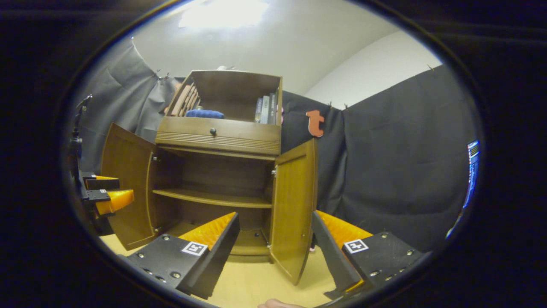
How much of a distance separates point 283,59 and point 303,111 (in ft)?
4.816

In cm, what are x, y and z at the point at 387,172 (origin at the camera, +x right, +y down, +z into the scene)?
(82.5, 12.2, 74.9)

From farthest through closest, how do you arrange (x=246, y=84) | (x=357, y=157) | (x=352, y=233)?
(x=357, y=157) → (x=246, y=84) → (x=352, y=233)

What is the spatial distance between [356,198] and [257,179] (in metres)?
0.818

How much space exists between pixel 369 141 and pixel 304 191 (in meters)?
1.007

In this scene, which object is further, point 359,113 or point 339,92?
point 339,92

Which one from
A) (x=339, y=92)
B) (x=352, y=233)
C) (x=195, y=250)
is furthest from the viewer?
(x=339, y=92)

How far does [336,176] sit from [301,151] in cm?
91.4

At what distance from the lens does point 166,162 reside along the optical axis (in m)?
0.524

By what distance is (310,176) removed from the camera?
0.292 metres

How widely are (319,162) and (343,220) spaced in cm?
64.2

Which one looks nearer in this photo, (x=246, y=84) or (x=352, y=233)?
(x=352, y=233)

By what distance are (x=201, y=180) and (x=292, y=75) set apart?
7.919 feet

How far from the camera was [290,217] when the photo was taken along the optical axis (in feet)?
1.186

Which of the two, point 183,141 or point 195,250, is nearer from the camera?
point 195,250

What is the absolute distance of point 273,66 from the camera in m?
1.872

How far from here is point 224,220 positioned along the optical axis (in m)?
0.127

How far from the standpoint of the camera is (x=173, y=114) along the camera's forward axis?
0.612 m

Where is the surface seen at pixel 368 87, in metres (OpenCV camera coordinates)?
(1.063, -0.898, 1.093)

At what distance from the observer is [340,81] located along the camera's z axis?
5.149 ft

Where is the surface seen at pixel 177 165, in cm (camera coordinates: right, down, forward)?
(-57.5, 5.6, 67.3)

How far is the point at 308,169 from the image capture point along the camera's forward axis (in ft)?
1.007

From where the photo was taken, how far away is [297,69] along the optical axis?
6.293 feet
